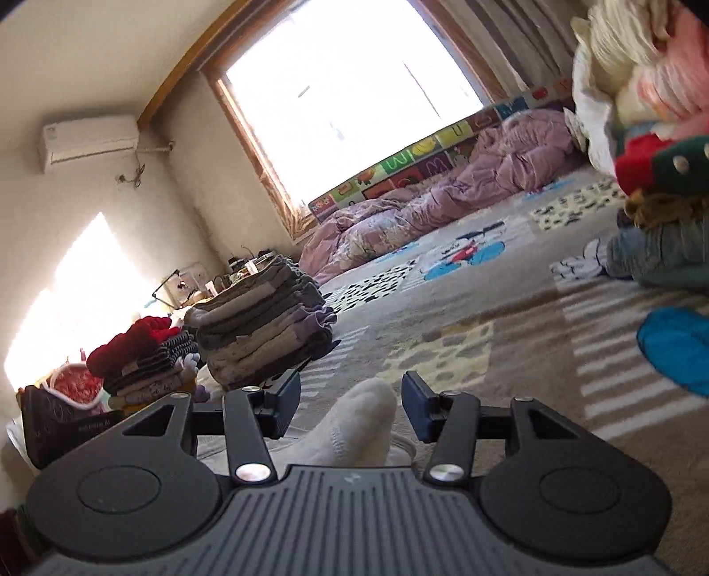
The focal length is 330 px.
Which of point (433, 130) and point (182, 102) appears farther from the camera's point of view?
point (182, 102)

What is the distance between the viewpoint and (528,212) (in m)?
0.723

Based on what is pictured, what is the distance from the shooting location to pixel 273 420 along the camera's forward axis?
3.76 inches

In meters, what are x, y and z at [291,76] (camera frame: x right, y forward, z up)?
(-0.367, 1.712, 1.400)

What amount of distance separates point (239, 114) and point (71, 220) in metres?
1.332

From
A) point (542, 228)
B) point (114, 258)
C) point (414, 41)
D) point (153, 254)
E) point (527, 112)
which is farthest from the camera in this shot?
point (153, 254)

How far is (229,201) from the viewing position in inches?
85.60

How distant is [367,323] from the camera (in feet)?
1.844

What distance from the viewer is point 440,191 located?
1292 mm

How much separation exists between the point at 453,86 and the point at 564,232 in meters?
1.478

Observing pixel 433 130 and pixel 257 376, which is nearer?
pixel 257 376

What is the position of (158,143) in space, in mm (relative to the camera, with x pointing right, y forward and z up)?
(-1601, 2204, 1306)

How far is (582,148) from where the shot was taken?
35.14 inches

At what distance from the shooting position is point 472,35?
117.8 centimetres

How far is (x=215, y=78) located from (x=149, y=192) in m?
0.975

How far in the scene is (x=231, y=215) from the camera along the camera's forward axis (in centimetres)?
221.2

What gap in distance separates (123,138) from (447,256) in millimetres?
2370
